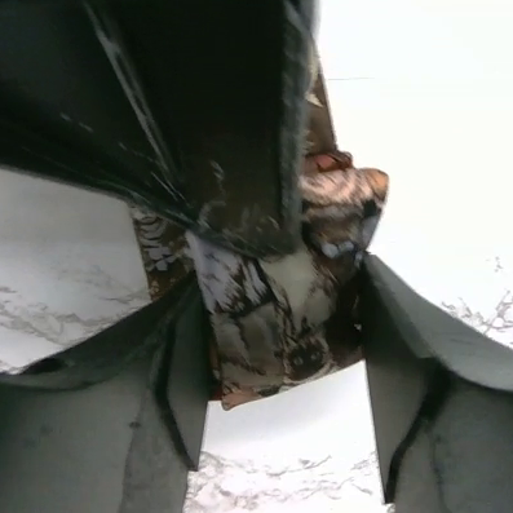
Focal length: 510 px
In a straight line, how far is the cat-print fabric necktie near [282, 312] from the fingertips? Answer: 1.1 inches
